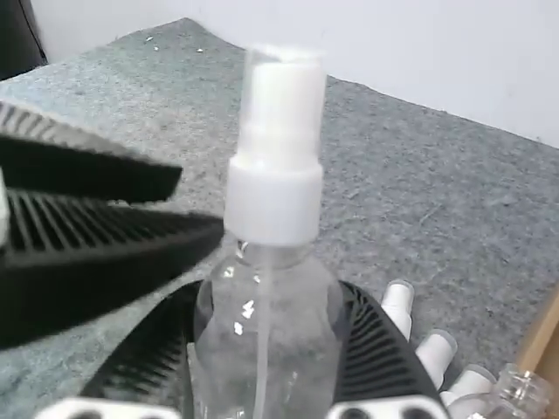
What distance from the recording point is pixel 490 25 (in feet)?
1.486

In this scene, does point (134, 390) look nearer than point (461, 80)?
Yes

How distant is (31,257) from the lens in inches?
3.25

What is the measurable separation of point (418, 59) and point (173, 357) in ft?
1.702

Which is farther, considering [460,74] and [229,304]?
[460,74]

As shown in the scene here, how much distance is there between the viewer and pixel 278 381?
0.104 metres

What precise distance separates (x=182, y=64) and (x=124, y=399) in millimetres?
587

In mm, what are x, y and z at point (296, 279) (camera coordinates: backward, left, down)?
(-101, -2, 18)

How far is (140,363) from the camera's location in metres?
0.087

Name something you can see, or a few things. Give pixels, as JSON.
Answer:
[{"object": "clear bottle", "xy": [262, 341]}]

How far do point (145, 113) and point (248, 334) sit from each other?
0.452 metres

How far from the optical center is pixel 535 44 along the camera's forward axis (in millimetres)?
440

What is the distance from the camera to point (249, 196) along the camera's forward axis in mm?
93

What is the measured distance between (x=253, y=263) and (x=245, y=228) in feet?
0.034

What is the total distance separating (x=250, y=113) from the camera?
0.090 m

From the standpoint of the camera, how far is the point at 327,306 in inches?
4.19

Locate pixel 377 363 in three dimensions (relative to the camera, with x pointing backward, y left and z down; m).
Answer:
(-0.090, -0.021, 0.035)
